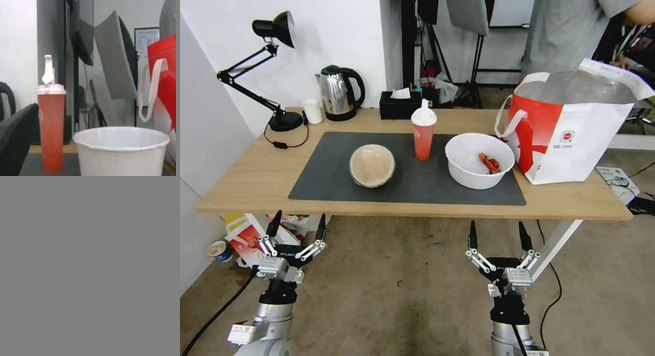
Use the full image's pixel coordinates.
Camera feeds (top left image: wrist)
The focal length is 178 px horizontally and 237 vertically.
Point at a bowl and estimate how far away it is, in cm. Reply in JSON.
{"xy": [121, 164], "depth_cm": 31.6}
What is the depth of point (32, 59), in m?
0.920
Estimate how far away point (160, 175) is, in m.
0.369
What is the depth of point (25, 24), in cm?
91.3
